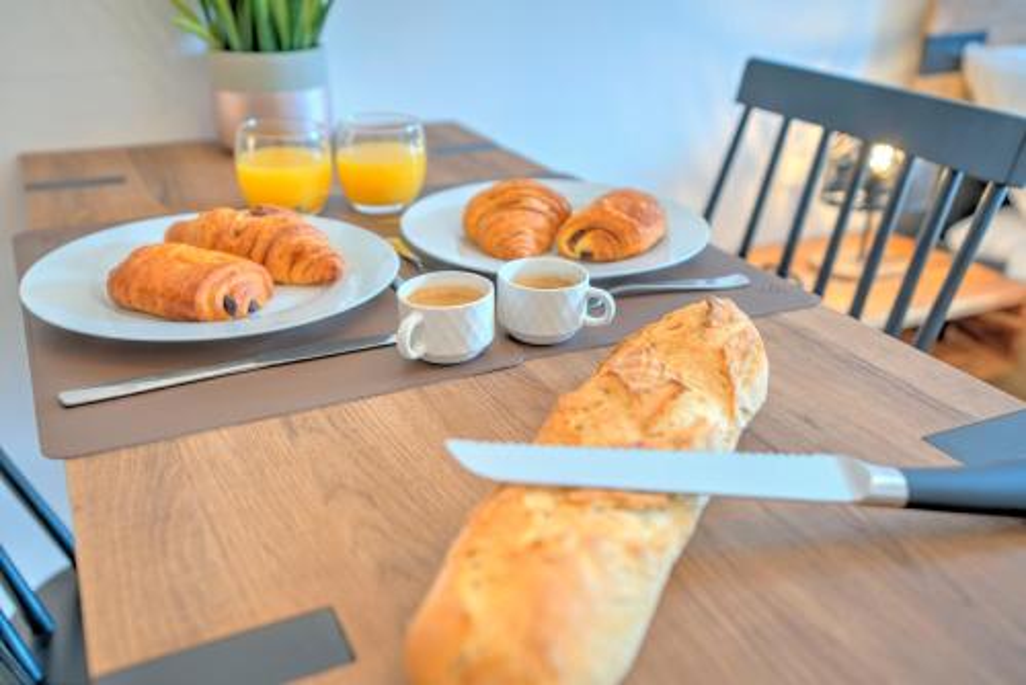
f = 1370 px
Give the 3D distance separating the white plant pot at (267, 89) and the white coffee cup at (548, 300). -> 20.7 inches.
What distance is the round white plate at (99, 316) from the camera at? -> 38.5 inches.
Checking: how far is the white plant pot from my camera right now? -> 53.2 inches.
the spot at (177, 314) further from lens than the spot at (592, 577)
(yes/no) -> Yes.
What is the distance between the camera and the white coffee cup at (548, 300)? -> 37.6 inches.
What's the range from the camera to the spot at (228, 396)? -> 35.5 inches.
